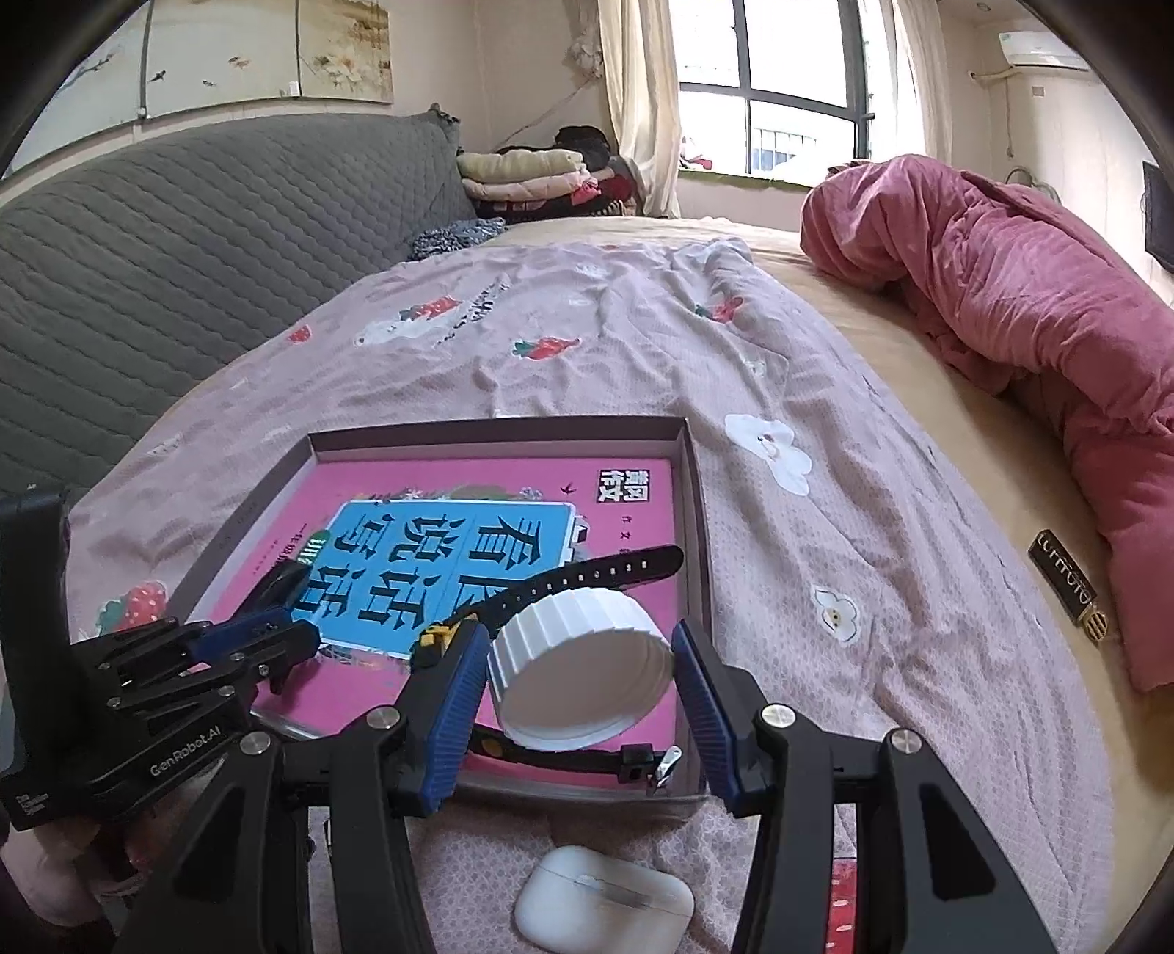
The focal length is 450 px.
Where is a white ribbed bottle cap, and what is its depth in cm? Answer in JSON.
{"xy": [580, 664], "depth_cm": 11.0}
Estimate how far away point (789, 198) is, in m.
2.015
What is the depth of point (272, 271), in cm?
68.1
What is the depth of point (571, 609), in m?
0.111
